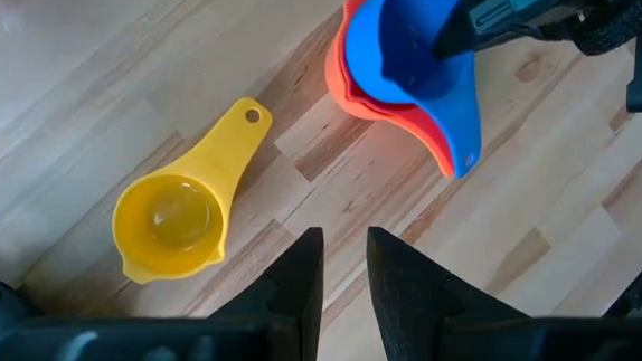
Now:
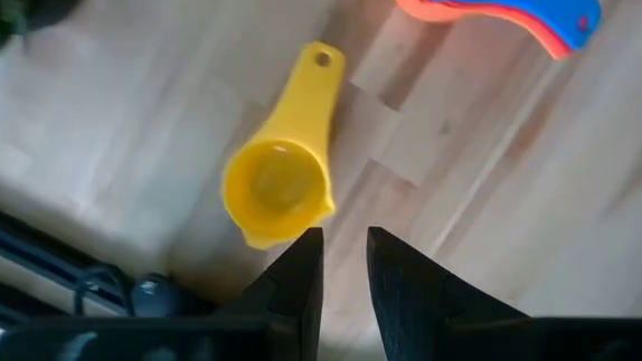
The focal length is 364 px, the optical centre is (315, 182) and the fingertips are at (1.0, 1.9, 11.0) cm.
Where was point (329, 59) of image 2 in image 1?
[258, 117]
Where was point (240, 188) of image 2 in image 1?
[134, 214]
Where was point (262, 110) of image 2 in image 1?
[182, 144]
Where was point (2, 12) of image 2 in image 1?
out of view
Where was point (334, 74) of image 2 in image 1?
[259, 132]
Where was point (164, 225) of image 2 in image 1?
[38, 233]
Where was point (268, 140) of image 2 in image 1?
[179, 175]
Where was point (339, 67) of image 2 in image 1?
[265, 127]
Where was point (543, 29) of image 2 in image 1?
[440, 151]
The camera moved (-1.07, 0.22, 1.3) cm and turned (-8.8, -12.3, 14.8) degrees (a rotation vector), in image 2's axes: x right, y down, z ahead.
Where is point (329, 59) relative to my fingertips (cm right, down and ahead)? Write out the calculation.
Match in image 1: (258, 117)
Lens distortion: small
Corrected for the turn = (258, 117) rotated by (8.8, 12.3, -14.8) degrees = (313, 66)
Shift in x = 313 - 329 = -16 px
Pixels from centre = 313 - 315 = -2 px
Depth = (focal length · move right - pixels from centre · move ahead) / shift = (364 · (-1.07) - (-2) · 1.3) / (-16) = (-389.48 - (-2.6)) / (-16) = -386.88 / (-16) = 24.2 cm
Right of the camera = (x - centre x) · depth / focal length = (329 - 315) · 24.2 / 364 = 0.9 cm
Down from the camera = (y - centre y) · depth / focal length = (59 - 182) · 24.2 / 364 = -8.2 cm
Offset = (right, down, depth) - fingertips = (0.9, -8.2, 24.2) - (1.0, 1.9, 11.0) = (-0.1, -10.1, 13.2) cm
Between the fingers? no
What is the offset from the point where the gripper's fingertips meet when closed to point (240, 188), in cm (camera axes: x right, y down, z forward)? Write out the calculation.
Match in image 1: (134, 214)
Lens distortion: small, but the parallax is too slight for a reliable depth
Estimated depth ≈ 25.5 cm
Right of the camera = (x - centre x) · depth / focal length = (240 - 315) · 25.5 / 364 = -5.3 cm
Down from the camera = (y - centre y) · depth / focal length = (188 - 182) · 25.5 / 364 = 0.4 cm
Offset = (right, down, depth) - fingertips = (-5.3, 0.4, 25.5) - (1.0, 1.9, 11.0) = (-6.3, -1.5, 14.5) cm
Between the fingers? no
